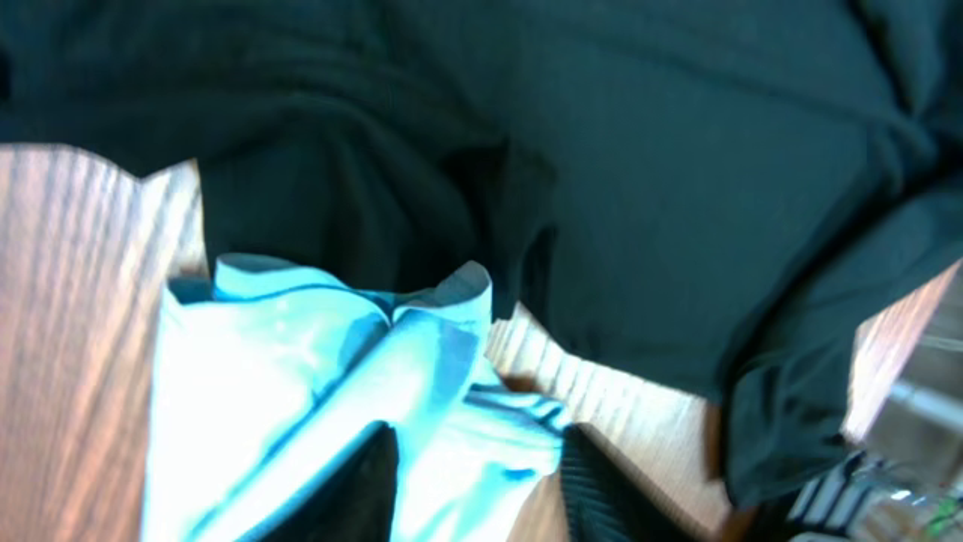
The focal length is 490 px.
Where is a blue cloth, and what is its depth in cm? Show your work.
Pixel: (298, 359)
Opposite edges: (152, 398), (545, 398)
Apparent size = 545 - 152 = 393 px
Actual size ≈ 16.8 cm
Distance from the camera = focal length · actual size / apparent size = 490 · 16.8 / 393 = 20.9 cm
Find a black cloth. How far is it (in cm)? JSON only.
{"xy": [683, 158], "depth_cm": 23.1}
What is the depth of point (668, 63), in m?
0.217
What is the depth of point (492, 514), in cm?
23.9
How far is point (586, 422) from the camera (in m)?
0.257
